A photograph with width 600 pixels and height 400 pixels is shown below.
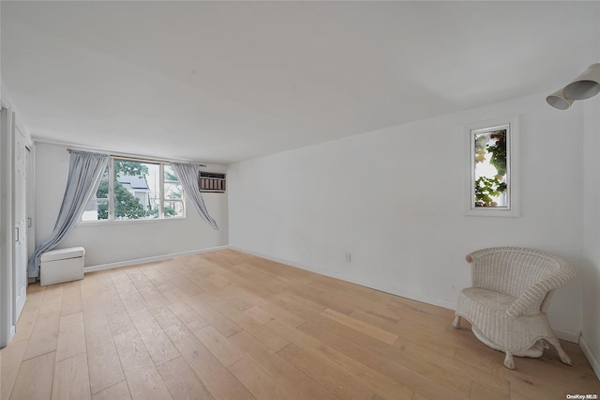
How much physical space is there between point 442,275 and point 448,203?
0.88m

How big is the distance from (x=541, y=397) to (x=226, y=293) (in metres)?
3.13

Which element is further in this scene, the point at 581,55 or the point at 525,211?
the point at 525,211

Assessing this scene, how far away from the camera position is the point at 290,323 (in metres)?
2.35

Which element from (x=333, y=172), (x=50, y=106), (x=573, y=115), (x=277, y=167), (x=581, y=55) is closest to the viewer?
(x=581, y=55)

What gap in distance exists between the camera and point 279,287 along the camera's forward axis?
332 cm

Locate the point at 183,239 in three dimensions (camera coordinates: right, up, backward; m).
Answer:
(-2.84, -0.97, -5.30)

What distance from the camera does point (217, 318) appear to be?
246 centimetres

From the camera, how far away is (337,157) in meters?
3.72

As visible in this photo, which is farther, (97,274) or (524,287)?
(97,274)

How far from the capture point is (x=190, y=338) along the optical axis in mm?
2105

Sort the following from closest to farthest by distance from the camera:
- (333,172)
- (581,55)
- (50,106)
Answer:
(581,55) < (50,106) < (333,172)

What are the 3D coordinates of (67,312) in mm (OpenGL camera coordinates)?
(-2768, -1337, -2600)

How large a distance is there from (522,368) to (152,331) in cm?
327

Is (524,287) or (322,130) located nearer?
(524,287)

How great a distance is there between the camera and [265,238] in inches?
198

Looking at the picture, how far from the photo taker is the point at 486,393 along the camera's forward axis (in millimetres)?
1471

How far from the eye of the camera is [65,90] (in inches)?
78.4

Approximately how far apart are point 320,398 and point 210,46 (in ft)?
8.04

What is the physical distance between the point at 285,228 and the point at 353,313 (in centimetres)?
235

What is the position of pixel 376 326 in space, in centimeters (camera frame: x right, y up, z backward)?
(80, -132, -229)

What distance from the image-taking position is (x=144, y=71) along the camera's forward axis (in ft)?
5.64

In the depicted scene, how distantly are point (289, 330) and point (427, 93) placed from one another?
272cm
